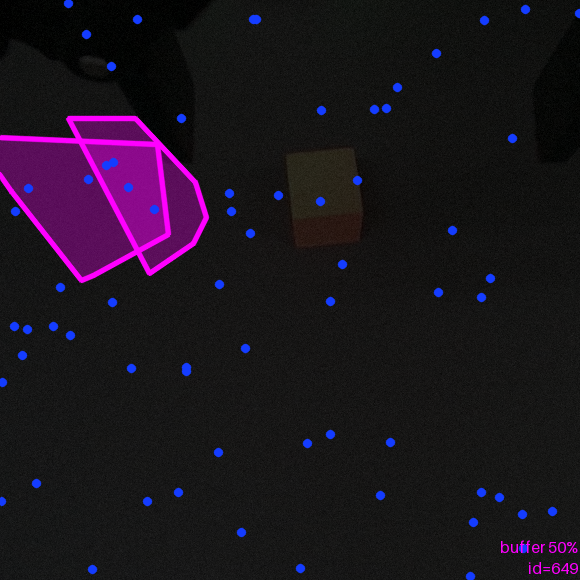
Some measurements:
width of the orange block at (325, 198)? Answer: 6.1 cm
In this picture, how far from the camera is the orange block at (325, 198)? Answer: 50.6 cm
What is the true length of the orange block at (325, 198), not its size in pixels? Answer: 8.6 cm
